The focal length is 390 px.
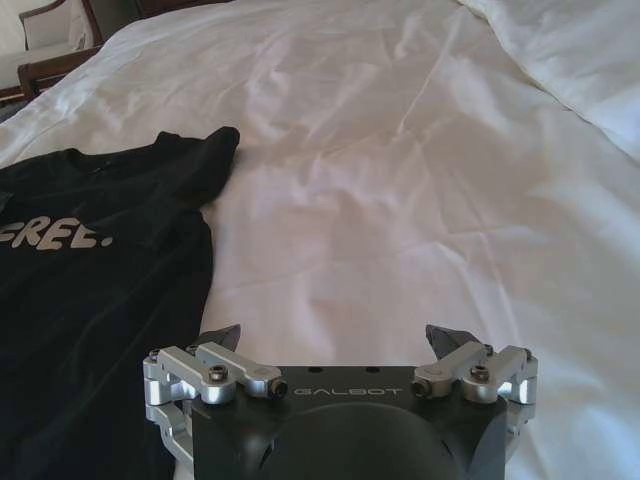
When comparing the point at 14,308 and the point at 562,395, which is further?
the point at 14,308

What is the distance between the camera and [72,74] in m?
1.134

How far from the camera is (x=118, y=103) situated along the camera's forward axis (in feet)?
2.586

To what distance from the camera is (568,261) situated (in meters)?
0.277

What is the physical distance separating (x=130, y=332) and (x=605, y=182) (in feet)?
1.353

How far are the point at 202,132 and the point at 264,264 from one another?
1.110ft

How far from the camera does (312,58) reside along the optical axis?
711 millimetres

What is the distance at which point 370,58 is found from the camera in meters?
0.661

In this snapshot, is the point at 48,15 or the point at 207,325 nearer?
the point at 207,325

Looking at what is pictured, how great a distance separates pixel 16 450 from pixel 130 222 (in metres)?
0.207

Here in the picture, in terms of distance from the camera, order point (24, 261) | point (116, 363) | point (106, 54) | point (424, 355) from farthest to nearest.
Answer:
point (106, 54), point (24, 261), point (116, 363), point (424, 355)

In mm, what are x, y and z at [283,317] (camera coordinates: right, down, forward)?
(-24, 58, 306)

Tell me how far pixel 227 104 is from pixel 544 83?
18.37 inches

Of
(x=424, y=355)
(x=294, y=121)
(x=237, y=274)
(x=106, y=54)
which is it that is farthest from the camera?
(x=106, y=54)

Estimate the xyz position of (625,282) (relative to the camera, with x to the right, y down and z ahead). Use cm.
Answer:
(20.7, 2.6, 25.7)

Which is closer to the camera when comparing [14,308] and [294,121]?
[14,308]

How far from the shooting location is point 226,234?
40.3 cm

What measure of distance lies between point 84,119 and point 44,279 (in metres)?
0.465

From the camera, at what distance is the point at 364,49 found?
69.9cm

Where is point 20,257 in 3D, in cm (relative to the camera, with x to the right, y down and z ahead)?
(-33.7, 1.7, 44.5)

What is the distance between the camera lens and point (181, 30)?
1.167 metres

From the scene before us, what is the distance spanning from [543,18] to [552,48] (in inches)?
4.36

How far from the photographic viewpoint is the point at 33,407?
0.289m
